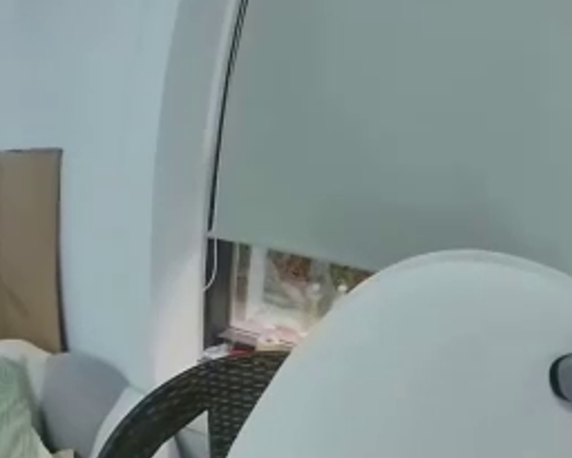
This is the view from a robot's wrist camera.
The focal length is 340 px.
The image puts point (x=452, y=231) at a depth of 30.4 inches.
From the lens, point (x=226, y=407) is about 20.9 inches away.
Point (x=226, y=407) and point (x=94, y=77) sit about 34.0 inches from each other.
